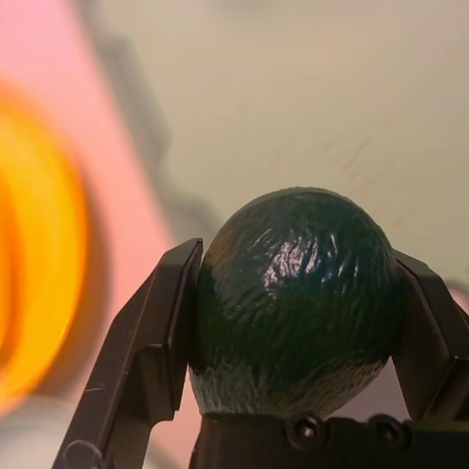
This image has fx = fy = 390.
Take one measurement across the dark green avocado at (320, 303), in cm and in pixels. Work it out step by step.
Physical size ≈ 5.2 cm
Edges: (199, 299), (402, 306)
Apparent size = sqrt((402 - 199)^2 + (306 - 299)^2) = 203 px
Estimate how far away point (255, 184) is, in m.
0.189
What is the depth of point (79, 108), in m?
0.225
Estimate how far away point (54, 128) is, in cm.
23.1
